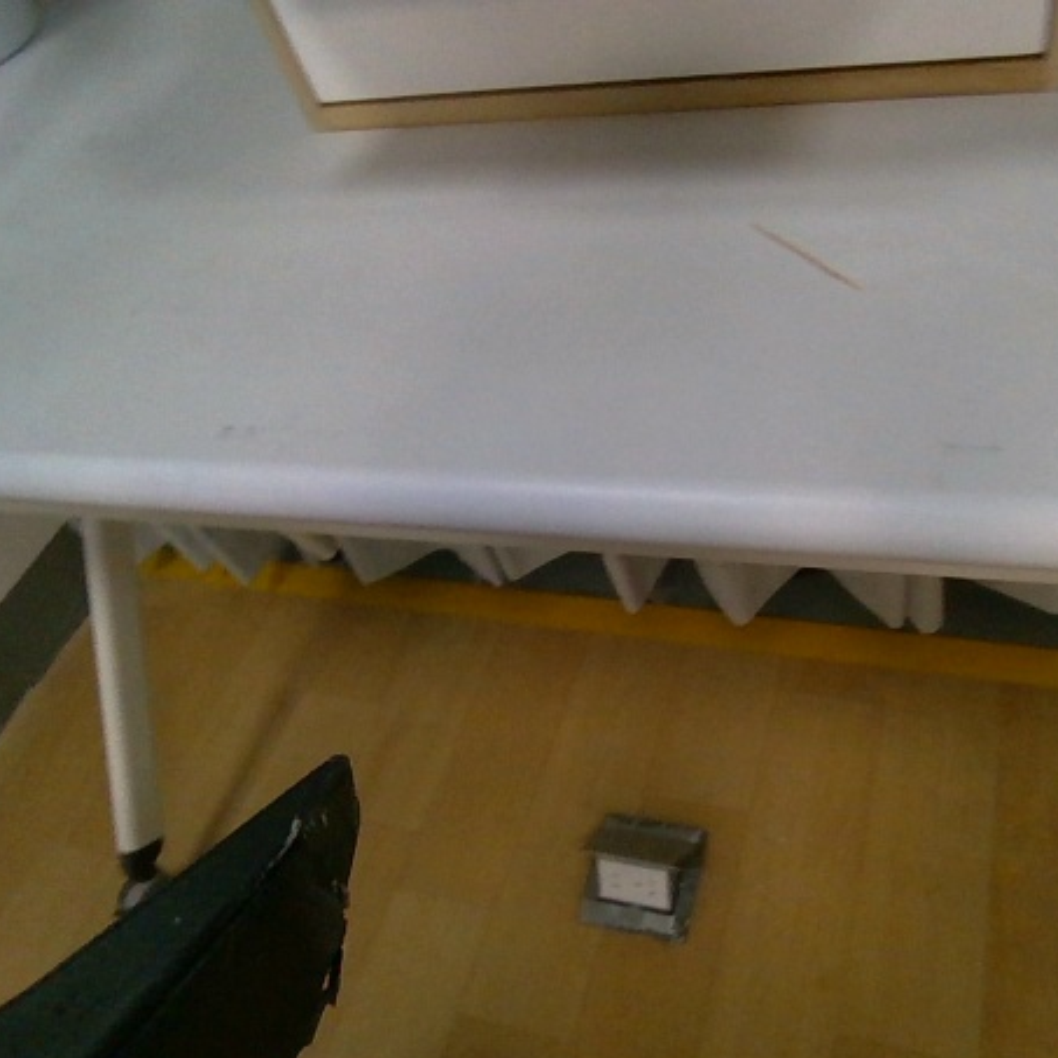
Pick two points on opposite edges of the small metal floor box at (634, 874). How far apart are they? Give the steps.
True size ≈ 10.5 cm
Endpoints: (592, 867), (697, 886)
Size in the image = sqrt((697 - 592)^2 + (886 - 867)^2) = 107 px
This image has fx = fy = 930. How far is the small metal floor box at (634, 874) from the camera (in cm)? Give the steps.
Depth = focal length * true size / size in the image = 930 * 10.5 / 107 = 91.3 cm
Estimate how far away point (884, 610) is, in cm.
100.1
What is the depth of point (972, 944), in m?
0.857
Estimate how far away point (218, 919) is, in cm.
7.3
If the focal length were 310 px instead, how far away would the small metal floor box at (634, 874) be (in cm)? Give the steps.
Depth = focal length * true size / size in the image = 310 * 10.5 / 107 = 30.4 cm
